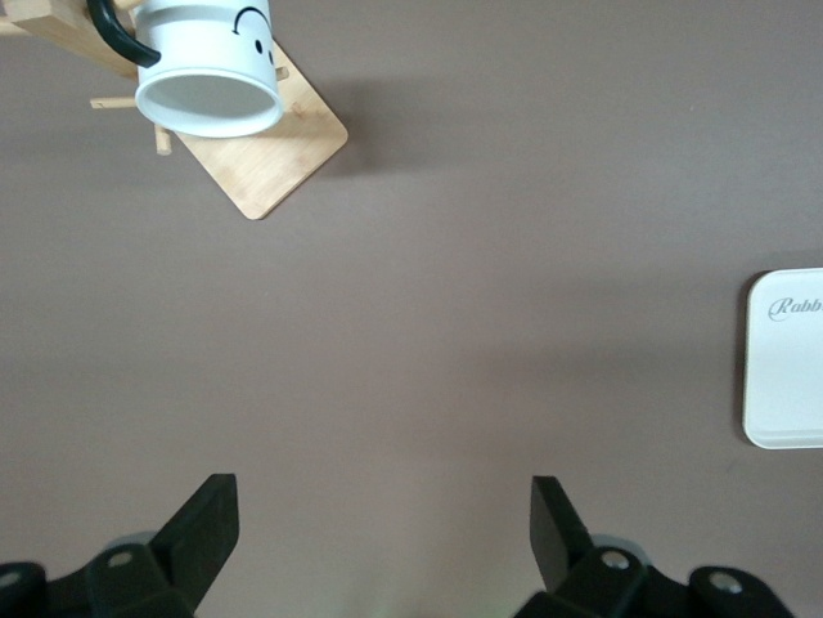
1. teleop check: sideways distance from claw to the white mug in centimeters? A rough figure will do. Write numbers in words.
left: twelve centimetres
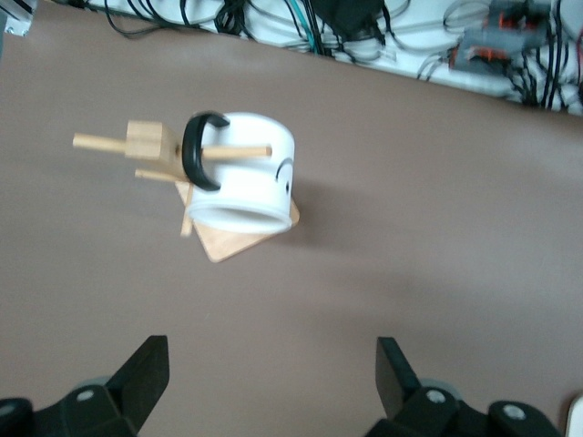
2. teleop check: sideways distance from claw to the white mug in centimeters? A rough figure will do. Write numbers in words.
left: three centimetres
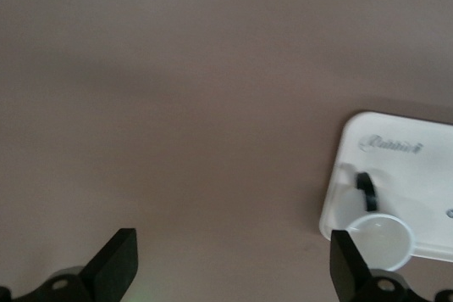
3. teleop check: sideways distance from claw to the tray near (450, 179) in centimeters? A rough figure will do. Write numbers in words.
right: thirty centimetres
